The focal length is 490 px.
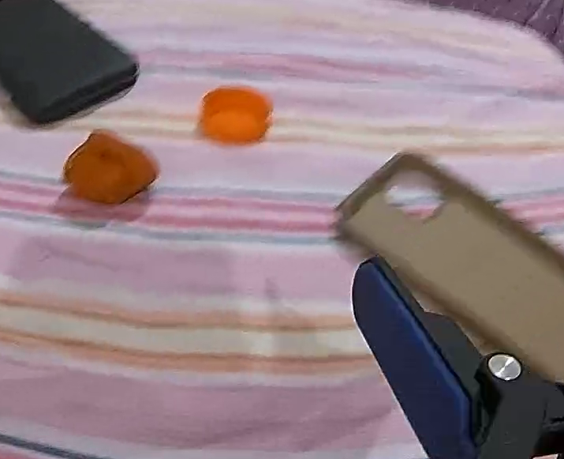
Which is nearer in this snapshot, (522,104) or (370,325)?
(370,325)

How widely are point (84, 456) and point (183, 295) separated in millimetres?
75

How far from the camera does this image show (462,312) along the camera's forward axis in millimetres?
200

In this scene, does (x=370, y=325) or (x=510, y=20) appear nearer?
(x=370, y=325)

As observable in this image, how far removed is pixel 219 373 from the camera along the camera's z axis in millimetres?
170

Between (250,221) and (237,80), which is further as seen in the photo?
(237,80)

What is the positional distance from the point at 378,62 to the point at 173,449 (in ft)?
0.918

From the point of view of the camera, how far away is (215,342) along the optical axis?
0.586 ft

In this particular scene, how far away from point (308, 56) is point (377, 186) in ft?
0.414

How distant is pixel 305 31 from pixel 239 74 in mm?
79

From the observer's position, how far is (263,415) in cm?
16.2

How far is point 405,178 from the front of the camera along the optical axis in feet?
0.829

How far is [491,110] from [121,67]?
249 millimetres

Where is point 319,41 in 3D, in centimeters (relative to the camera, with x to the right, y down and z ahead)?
(3.1, -13.2, 33.5)

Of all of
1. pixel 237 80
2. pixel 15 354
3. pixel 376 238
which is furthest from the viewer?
pixel 237 80

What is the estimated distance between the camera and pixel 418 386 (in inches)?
3.48

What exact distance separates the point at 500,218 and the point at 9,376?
232 mm

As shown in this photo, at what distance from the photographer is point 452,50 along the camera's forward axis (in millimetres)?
358

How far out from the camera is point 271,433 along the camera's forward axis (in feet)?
0.519

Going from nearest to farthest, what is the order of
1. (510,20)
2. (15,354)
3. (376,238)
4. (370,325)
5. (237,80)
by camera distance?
(370,325) < (15,354) < (376,238) < (237,80) < (510,20)

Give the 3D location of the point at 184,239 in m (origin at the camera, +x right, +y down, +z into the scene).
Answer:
(-0.042, 0.005, 0.209)

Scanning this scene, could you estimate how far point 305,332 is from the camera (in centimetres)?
18.8

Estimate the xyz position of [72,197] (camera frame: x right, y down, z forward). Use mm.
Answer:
(-97, -13, 213)
